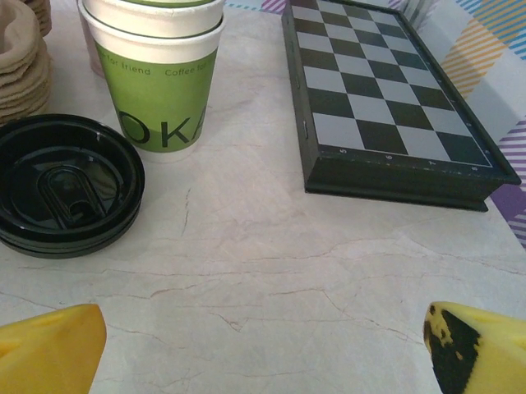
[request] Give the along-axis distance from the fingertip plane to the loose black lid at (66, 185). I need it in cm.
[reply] 12.0
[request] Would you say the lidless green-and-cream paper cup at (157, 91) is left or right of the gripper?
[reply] left
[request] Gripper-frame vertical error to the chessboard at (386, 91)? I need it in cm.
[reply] 2.5 up
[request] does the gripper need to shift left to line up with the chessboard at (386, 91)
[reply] nope
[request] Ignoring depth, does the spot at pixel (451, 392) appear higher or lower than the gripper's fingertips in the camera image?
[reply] lower
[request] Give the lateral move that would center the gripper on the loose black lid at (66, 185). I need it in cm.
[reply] 12.6 left
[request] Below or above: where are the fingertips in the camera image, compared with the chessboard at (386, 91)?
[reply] below
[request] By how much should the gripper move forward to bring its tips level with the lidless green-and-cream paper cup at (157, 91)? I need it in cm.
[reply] 14.8
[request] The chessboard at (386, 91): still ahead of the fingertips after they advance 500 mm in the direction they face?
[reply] nope
